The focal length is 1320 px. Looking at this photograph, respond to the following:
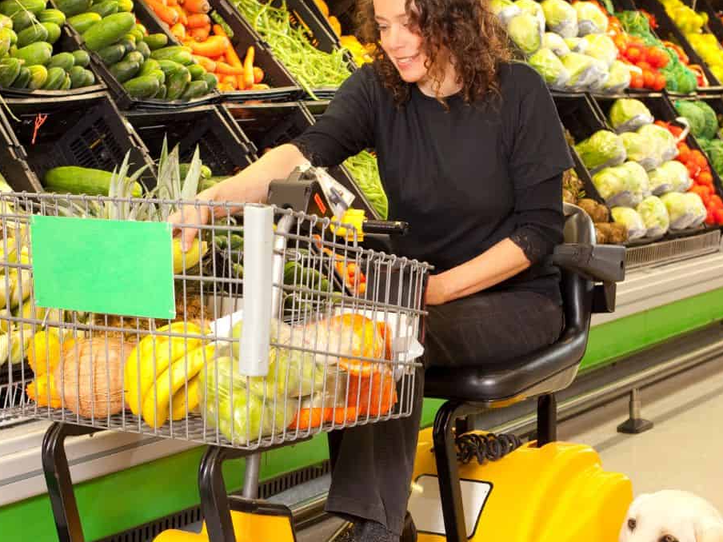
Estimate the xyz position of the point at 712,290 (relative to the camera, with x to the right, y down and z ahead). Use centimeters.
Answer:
(158, 9, 599)

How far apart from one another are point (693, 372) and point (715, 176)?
113 centimetres

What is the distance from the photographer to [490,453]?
10.2 feet

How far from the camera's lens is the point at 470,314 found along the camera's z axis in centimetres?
296

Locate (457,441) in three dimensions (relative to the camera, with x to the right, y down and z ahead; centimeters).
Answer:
(23, 42, 321)

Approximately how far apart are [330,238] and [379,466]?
1.58 ft

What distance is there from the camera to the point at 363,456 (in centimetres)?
269

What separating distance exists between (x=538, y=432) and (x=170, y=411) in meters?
1.39

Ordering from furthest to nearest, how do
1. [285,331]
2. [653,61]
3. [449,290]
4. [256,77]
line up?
[653,61]
[256,77]
[449,290]
[285,331]

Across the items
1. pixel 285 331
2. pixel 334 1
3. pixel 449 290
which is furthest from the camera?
pixel 334 1

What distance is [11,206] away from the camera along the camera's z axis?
2.48m

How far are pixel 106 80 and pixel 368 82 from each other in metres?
0.90

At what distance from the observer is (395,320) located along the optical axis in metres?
2.48

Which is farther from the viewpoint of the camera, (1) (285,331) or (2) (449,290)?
(2) (449,290)

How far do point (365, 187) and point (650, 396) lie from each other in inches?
68.3

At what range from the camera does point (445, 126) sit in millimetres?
3154

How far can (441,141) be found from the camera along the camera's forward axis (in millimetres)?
3161

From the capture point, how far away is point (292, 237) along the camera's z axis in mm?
2117

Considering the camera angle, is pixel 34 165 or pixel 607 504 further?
pixel 34 165

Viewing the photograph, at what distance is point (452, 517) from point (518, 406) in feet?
7.16

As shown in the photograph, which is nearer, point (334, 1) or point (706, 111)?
point (334, 1)

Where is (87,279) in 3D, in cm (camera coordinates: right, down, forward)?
(-47, 1, 223)

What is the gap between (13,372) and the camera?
118 inches
